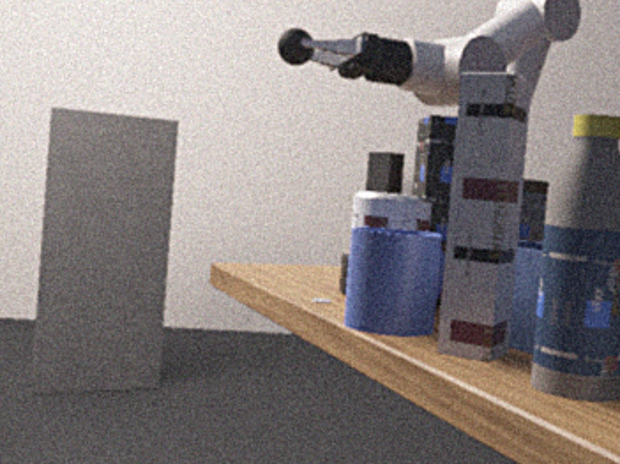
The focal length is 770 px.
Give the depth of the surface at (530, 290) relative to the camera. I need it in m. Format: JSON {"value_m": 0.58}
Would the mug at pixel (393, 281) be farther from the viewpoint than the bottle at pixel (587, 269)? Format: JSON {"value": true}
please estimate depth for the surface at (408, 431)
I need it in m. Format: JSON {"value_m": 2.46}
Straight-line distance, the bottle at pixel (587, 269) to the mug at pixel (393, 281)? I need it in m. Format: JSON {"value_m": 0.19}
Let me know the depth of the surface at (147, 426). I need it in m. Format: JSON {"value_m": 2.36}
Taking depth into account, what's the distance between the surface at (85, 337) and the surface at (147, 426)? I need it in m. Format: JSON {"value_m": 0.45}
